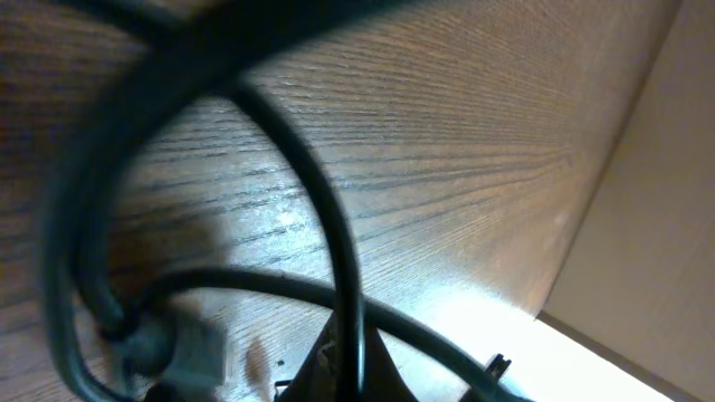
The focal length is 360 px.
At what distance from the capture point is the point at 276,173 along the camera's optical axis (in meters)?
0.096

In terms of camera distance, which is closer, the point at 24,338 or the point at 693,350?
the point at 24,338

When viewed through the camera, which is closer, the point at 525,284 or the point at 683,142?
the point at 525,284

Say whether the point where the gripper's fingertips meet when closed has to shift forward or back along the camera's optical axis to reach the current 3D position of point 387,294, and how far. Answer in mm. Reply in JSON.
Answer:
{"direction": "forward", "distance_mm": 79}

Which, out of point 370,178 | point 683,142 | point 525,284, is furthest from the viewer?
point 683,142

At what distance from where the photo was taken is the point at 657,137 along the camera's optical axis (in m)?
0.663

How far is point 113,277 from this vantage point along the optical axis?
7.5cm

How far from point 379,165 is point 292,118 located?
4.5 centimetres

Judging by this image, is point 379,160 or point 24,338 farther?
point 379,160

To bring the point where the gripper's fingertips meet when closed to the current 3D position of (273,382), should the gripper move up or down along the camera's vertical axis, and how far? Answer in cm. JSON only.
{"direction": "down", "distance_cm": 3.2}

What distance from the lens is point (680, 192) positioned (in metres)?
0.649

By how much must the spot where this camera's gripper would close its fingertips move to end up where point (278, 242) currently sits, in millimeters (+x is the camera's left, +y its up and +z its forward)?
(22, 22, 11)

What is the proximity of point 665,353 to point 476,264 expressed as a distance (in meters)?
0.703

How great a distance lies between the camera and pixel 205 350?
9.8 cm

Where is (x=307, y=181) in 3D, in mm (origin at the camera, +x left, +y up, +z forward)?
(14, 6, 101)

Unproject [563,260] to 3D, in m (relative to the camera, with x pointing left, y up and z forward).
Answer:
(-0.419, -0.121, 0.736)

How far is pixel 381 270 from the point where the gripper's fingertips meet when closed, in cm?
6.7

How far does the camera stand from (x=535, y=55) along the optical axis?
0.203 metres

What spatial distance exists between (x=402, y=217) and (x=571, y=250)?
779 millimetres

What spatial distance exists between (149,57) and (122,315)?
5.4 cm

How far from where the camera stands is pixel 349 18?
95 millimetres

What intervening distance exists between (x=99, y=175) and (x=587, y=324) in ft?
3.087

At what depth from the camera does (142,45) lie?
0.063 metres

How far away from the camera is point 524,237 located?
35.8cm

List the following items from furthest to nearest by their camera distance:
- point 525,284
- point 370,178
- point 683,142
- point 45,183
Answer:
point 683,142, point 525,284, point 370,178, point 45,183

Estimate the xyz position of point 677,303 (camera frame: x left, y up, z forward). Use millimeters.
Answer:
(-597, -190, 671)

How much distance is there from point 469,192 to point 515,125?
0.181ft
